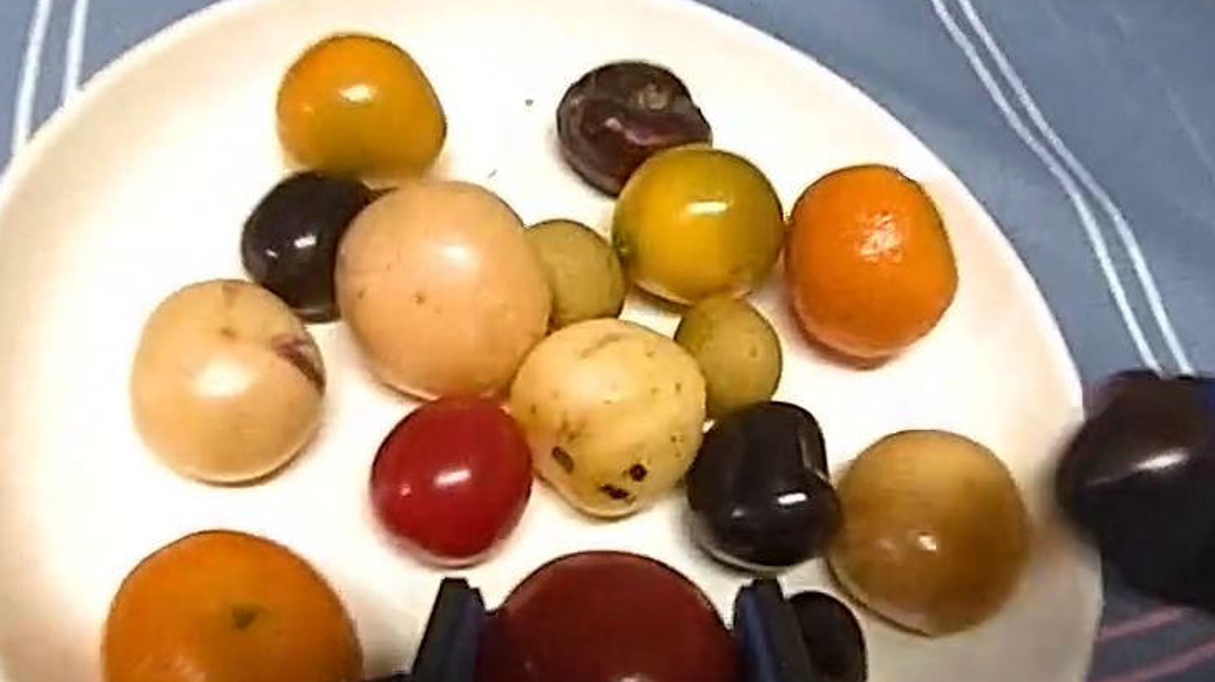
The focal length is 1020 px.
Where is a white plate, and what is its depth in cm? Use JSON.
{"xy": [128, 201], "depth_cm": 21.7}
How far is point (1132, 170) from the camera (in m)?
0.33
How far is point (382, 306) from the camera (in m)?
0.20
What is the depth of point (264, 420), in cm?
18.6
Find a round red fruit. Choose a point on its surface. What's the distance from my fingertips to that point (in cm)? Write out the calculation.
Where the fingertips would meet: pixel (600, 609), depth ≈ 13.1 cm
Round red fruit: pixel (452, 470), depth ≈ 18.6 cm
Ahead = object depth − fingertip depth = 18.6 − 13.1 = 5.5 cm
Right of the fingertips ≈ -2.7 cm
Down from the fingertips ≈ -1.1 cm
Total distance = √(ahead² + right² + down²) = √(5.5² + (-2.7)² + (-1.1)²) = 6.2 cm
